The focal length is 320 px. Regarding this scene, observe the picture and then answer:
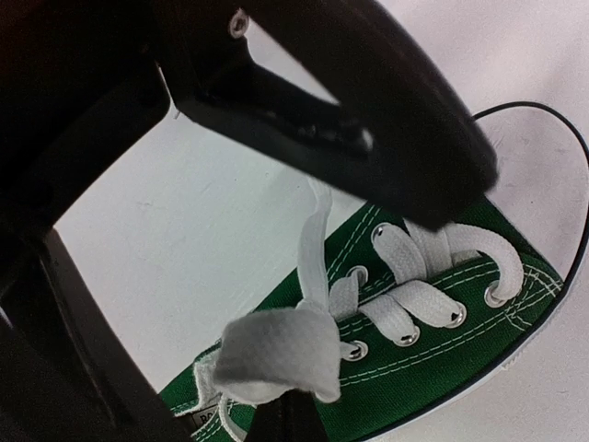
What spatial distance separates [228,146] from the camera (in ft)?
0.710

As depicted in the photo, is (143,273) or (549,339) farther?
(143,273)

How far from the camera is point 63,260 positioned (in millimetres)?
62

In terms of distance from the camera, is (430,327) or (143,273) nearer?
(430,327)

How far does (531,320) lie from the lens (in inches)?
3.36

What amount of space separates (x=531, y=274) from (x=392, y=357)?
56 millimetres

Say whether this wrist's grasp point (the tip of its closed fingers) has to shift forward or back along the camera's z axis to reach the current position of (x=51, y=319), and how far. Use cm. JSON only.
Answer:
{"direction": "back", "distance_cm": 5.2}

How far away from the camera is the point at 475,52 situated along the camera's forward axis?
0.145 m

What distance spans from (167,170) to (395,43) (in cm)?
24.2

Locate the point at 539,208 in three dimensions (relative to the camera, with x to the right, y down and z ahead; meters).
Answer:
(0.089, -0.005, 0.088)

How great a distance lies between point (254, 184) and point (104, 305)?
18.3 centimetres

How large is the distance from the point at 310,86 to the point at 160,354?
0.694 ft

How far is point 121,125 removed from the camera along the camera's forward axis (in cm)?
7.8

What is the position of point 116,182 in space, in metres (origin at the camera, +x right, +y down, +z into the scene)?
(-0.171, -0.039, 0.284)

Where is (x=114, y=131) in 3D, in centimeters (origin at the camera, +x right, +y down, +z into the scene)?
(-4.8, -2.5, 7.7)

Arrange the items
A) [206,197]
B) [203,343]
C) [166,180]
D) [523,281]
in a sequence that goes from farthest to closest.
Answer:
[166,180], [206,197], [203,343], [523,281]

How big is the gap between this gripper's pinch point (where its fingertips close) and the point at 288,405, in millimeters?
23

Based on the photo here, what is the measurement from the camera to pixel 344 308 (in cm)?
10.4

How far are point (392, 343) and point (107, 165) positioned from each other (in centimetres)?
10.6

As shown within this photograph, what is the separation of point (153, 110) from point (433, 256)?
0.098 meters

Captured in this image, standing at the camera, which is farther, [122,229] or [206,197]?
[122,229]

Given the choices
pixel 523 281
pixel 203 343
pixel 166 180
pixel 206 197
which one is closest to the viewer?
pixel 523 281

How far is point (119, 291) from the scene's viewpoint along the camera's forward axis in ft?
0.786

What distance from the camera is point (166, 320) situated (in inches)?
8.06

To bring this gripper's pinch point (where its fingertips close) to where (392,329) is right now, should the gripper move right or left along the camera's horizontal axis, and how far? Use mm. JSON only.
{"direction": "right", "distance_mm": 32}

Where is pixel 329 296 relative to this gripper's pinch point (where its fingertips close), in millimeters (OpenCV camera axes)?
(12, -25, 15)

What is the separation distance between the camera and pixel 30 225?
2.46 inches
